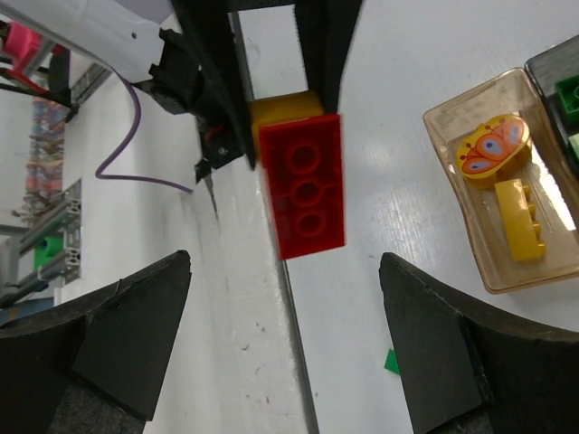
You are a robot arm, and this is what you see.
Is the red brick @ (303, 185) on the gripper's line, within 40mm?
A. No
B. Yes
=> B. Yes
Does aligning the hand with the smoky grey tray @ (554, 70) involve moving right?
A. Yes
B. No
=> A. Yes
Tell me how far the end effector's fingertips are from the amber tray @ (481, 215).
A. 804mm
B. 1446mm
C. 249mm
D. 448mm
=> C. 249mm
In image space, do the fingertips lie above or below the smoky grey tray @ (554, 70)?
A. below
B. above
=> A. below
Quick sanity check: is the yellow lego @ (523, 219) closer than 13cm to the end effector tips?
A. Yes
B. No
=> B. No
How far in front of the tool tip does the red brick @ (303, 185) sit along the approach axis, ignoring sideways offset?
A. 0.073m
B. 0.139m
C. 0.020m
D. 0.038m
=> C. 0.020m
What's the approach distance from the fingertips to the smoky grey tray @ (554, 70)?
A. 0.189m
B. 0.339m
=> A. 0.189m
